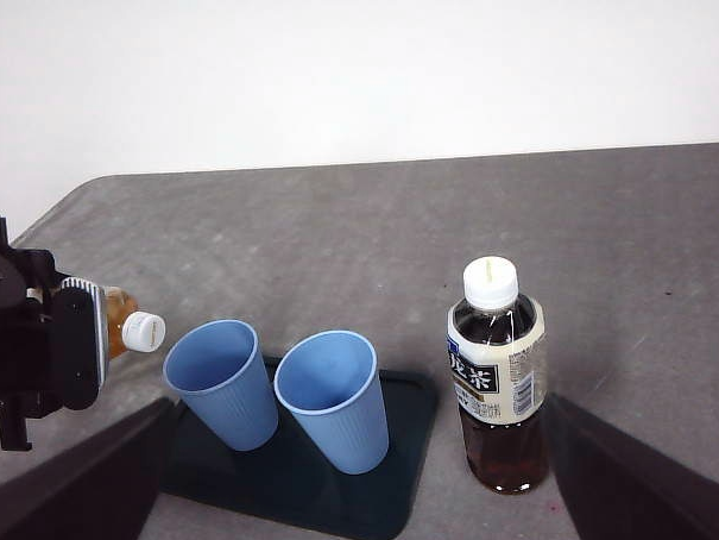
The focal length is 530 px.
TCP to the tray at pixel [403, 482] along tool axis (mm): 251
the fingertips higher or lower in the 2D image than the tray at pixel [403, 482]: higher
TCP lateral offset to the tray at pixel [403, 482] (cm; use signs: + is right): 4
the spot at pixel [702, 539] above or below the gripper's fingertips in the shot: below
